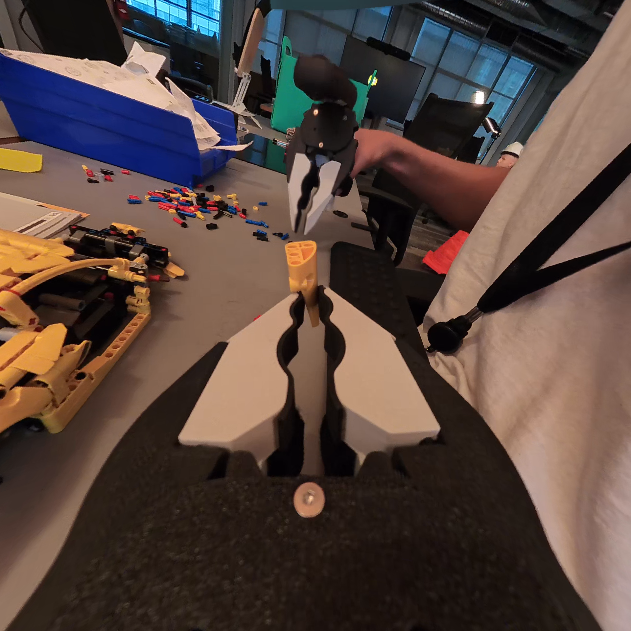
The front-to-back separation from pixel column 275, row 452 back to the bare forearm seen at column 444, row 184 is 24.1 cm.
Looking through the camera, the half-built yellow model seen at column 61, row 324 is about 14.4 cm away.
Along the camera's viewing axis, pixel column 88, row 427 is 15.4 cm out.
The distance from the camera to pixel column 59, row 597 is 4.1 cm.
